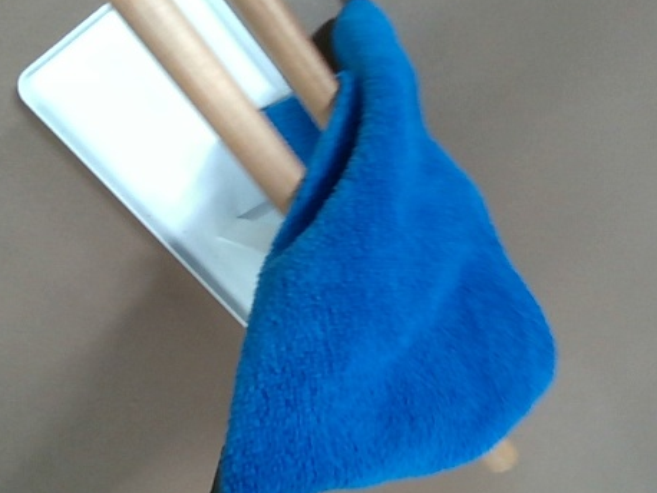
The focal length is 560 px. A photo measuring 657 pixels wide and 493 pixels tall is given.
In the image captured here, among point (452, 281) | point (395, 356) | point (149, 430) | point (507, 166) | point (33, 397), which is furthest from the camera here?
point (507, 166)

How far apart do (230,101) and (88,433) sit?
207 millimetres

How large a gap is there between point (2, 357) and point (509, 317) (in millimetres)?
230

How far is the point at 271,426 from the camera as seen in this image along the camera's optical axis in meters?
0.127

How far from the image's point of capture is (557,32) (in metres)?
0.388

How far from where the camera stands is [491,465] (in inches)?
8.96

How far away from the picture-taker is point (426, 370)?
0.157m

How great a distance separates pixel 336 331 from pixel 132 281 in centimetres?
16.8

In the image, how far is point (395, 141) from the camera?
0.593 feet

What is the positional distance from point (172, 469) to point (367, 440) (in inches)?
7.99

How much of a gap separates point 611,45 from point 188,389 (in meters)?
0.372

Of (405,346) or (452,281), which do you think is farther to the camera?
(452,281)

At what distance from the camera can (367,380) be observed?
0.145 m

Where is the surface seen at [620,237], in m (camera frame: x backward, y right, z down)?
(-0.437, 0.220, -0.007)

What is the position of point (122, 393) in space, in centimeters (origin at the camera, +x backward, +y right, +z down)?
(-28.2, -10.8, 7.7)

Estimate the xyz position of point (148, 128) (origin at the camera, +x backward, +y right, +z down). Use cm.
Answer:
(-27.2, -9.0, -5.9)

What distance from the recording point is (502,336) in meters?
0.172

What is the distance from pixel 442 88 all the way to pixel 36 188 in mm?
240

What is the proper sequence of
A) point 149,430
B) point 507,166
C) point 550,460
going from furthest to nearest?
point 550,460, point 507,166, point 149,430

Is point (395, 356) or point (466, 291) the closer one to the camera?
point (395, 356)

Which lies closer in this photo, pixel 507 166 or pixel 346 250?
pixel 346 250

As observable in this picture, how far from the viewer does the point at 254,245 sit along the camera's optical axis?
0.997ft

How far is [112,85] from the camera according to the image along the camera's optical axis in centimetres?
26.3
